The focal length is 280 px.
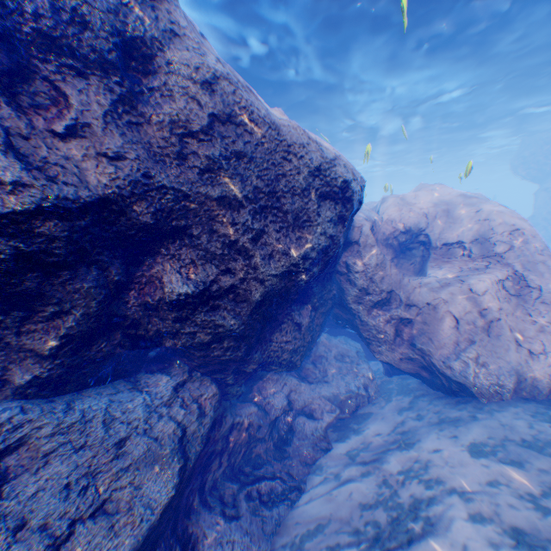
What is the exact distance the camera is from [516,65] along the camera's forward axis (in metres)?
13.5

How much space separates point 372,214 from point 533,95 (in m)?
17.5

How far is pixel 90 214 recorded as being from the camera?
307 centimetres

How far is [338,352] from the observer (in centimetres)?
937

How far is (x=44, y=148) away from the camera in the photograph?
2947 millimetres

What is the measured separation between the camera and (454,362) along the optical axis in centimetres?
628

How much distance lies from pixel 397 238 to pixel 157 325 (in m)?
7.72

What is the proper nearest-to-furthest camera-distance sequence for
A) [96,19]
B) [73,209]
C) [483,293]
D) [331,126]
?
[73,209]
[96,19]
[483,293]
[331,126]

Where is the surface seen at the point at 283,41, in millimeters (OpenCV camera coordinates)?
(314, -8968, 10570)

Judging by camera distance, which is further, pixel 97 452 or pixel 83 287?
pixel 97 452

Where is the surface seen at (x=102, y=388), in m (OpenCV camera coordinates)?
(-2.67, 1.74, 4.24)

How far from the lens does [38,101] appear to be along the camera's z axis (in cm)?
304

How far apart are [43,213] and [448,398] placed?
26.8ft

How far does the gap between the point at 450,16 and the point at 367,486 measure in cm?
1471

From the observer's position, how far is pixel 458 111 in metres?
18.8

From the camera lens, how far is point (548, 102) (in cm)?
1839

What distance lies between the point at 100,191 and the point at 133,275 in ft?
4.22

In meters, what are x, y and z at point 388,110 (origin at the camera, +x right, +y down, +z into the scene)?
(7.31, -10.65, 17.80)

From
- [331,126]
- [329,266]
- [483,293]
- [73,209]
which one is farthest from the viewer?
[331,126]

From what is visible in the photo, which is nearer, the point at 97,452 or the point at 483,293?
the point at 97,452

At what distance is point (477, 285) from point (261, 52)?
38.1 feet

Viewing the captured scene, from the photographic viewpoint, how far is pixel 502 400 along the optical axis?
5.87 meters

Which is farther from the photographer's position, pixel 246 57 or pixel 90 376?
pixel 246 57
